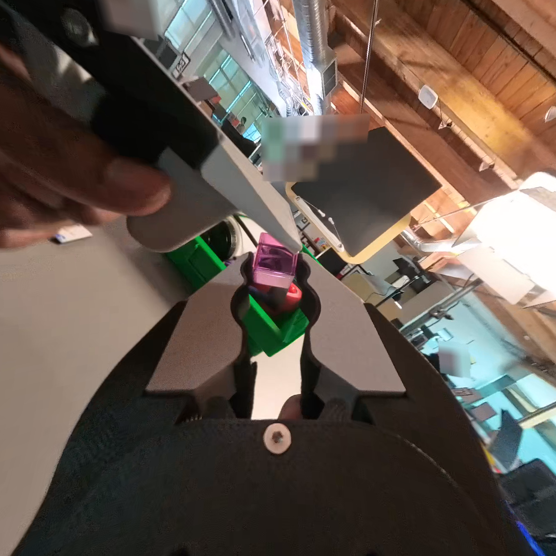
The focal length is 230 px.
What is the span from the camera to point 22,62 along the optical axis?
0.08 m

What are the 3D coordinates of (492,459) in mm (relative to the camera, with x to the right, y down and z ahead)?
(1646, 1395, 1790)

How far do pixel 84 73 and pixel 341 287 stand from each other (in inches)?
4.66

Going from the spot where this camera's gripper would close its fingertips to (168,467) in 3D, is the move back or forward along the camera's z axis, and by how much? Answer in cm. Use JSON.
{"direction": "back", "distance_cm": 10.7}

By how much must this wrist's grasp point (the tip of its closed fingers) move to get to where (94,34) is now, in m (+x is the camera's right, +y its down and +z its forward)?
(-0.042, -0.044, -0.097)

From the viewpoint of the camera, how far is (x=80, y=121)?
76 millimetres

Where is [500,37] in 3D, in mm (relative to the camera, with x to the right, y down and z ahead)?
(2144, -2311, 2244)

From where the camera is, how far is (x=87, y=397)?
0.13 meters

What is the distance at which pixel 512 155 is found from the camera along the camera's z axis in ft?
8.86

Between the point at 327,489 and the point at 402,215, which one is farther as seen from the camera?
the point at 402,215

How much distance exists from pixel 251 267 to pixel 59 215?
88 mm

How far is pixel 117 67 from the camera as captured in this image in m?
0.06

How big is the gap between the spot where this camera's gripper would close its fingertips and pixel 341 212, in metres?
0.59

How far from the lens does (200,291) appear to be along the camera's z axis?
0.329ft

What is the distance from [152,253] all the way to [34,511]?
209 millimetres

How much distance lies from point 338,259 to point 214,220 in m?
3.47

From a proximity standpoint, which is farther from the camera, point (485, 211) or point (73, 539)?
point (485, 211)

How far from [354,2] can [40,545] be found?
15.162 feet

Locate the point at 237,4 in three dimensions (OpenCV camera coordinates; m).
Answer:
(-0.811, -5.406, 4.615)

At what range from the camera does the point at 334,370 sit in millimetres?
69

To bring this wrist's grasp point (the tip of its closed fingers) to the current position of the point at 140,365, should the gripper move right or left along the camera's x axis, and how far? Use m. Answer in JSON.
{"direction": "left", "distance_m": 0.038}

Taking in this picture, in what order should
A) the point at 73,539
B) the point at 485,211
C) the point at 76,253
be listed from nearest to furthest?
the point at 73,539 → the point at 76,253 → the point at 485,211

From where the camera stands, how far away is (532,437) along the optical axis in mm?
4537

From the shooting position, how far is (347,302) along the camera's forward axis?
0.10m

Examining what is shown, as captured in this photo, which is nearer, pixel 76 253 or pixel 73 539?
pixel 73 539

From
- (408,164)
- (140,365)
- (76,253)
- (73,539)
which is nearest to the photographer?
(73,539)

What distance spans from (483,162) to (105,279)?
4.76m
